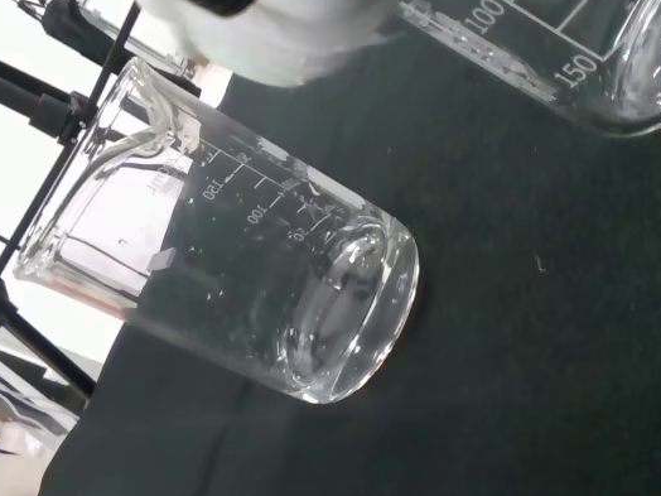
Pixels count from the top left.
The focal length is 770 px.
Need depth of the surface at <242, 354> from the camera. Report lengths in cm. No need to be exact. 22 cm.
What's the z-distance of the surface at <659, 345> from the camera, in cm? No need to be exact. 15 cm.
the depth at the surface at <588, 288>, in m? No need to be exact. 0.17 m.
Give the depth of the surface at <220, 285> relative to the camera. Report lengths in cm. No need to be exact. 21 cm.
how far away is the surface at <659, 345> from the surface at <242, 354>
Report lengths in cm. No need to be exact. 11 cm.
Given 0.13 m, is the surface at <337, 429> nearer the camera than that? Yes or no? No.
